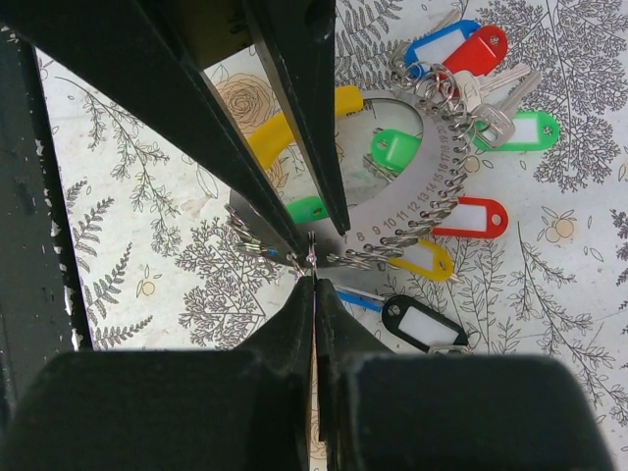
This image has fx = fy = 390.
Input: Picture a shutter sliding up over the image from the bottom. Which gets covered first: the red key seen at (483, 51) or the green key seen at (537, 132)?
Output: the green key
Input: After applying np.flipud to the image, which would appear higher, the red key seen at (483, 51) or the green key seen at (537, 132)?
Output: the green key
